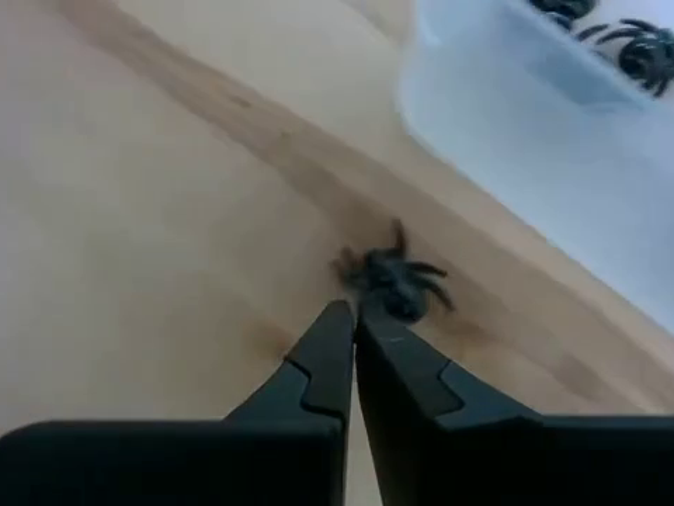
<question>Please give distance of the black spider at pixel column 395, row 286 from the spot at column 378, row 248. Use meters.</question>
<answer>Roughly 0.012 meters</answer>
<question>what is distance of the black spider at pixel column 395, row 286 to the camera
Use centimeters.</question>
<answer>Roughly 12.9 centimeters</answer>
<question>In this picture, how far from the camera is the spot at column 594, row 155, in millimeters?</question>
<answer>Roughly 144 millimeters</answer>
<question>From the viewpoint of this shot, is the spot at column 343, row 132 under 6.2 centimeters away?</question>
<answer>No</answer>
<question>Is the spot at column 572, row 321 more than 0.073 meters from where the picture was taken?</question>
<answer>Yes</answer>
